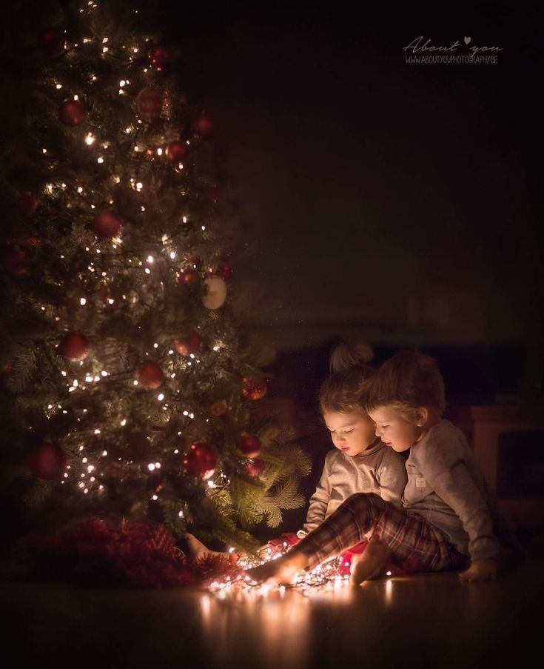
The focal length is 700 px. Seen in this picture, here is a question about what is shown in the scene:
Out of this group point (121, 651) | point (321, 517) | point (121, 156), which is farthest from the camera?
point (321, 517)

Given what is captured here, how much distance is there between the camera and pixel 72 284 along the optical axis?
6.28ft

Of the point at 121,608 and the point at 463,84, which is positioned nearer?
the point at 121,608

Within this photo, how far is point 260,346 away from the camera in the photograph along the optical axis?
2.16 m

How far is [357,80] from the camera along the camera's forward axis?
8.32 feet

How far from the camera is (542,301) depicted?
2580 millimetres

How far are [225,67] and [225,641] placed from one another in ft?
6.25

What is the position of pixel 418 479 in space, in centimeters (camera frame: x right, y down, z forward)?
(43, 43, 207)

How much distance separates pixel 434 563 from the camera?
6.56 feet

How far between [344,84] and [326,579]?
1.69m

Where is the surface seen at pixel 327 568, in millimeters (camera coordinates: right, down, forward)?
(164, 690, 2076)

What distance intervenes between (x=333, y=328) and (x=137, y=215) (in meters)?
0.89

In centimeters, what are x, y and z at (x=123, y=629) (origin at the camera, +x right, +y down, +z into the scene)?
(-34, 67, 161)

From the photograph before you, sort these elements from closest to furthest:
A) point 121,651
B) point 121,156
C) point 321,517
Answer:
point 121,651 → point 121,156 → point 321,517

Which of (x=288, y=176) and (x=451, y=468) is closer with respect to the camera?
(x=451, y=468)

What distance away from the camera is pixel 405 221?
8.36 ft

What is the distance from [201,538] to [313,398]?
60 centimetres

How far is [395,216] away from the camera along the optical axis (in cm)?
255

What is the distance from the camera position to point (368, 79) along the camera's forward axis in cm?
253

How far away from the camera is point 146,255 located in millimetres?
1955

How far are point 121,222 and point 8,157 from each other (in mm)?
498

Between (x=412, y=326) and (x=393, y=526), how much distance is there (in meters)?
0.80
